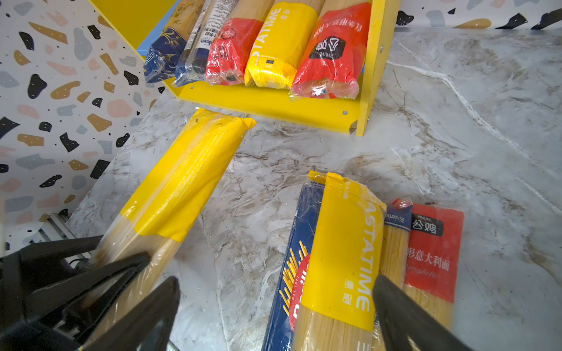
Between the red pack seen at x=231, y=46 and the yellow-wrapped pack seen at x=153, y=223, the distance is 23 cm.
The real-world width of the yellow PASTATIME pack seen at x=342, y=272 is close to 8 cm.
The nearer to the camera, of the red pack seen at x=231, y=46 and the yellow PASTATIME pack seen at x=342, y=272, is the yellow PASTATIME pack.
